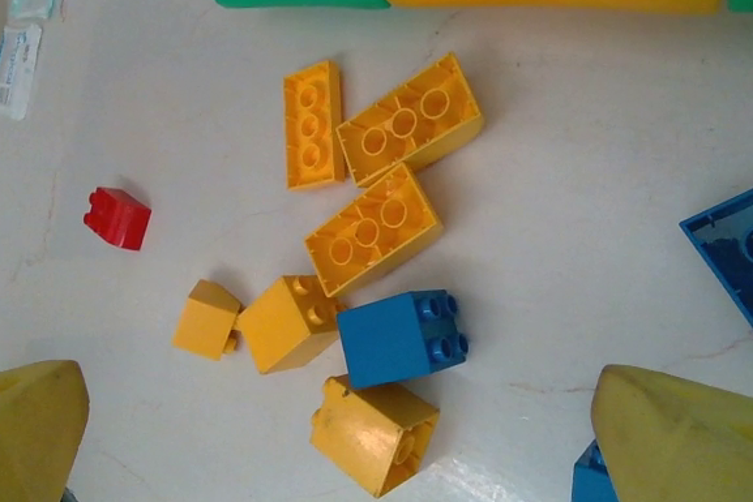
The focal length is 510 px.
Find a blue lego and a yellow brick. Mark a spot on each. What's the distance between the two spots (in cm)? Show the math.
Blue lego: pixel (397, 338), depth: about 20.0 cm
Yellow brick: pixel (375, 432), depth: about 20.2 cm
Gap across the image: about 3.9 cm
Depth gap = 20.2 - 20.0 = 0.2 cm
Total distance = sqrt(gap across the image^2 + depth gap^2) = sqrt(3.9^2 + 0.2^2) = 3.9 cm
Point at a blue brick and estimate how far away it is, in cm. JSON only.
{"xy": [594, 497], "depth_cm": 15.4}
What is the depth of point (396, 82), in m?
0.251
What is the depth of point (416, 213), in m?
0.216
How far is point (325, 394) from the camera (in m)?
0.219
